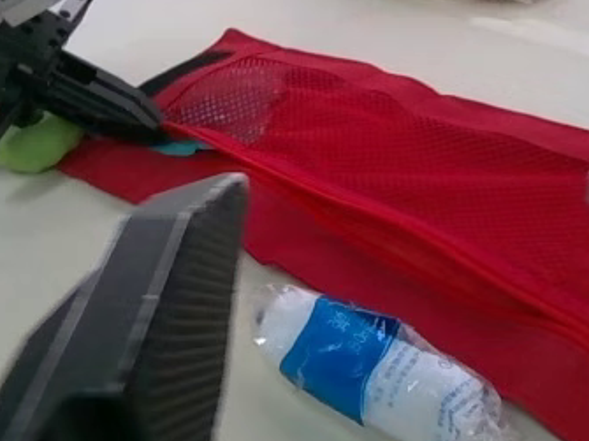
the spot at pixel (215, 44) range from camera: 21in
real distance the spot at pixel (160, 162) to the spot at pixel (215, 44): 7in
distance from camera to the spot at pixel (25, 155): 15in
